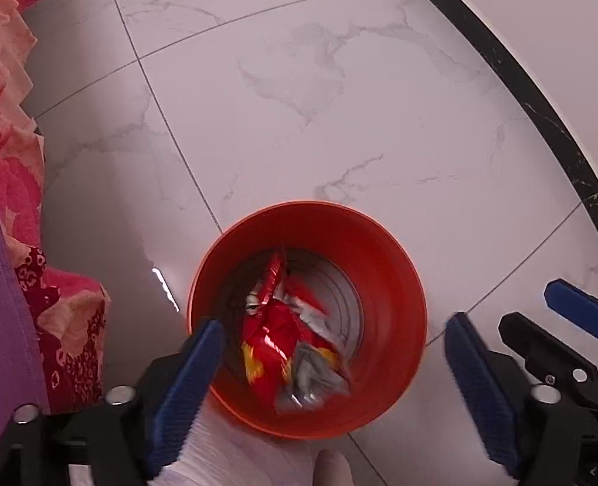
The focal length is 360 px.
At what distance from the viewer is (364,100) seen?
0.689m

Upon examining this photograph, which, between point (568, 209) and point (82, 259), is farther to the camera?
point (568, 209)

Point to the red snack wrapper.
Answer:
[280, 336]

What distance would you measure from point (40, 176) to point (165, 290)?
0.271 metres

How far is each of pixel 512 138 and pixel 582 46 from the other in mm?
300

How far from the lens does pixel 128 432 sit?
68mm

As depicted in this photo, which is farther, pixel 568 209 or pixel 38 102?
pixel 568 209

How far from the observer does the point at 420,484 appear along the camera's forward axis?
0.530 meters

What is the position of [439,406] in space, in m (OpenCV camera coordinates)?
(0.246, 0.297, 0.567)

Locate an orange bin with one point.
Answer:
[391,254]

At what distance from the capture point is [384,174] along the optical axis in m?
0.653

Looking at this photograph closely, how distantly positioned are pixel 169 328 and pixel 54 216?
1.009ft

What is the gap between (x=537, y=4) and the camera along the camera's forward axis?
56.0 cm

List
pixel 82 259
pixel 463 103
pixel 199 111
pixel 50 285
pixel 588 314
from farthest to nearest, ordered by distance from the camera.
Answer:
pixel 463 103 > pixel 199 111 > pixel 82 259 > pixel 50 285 > pixel 588 314

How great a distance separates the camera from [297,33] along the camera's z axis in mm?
716

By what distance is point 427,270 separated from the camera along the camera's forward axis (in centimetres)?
62.0

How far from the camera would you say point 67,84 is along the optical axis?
0.623m

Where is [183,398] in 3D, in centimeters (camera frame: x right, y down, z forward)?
(-3.1, 4.1, 8.6)

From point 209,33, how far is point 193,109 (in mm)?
213
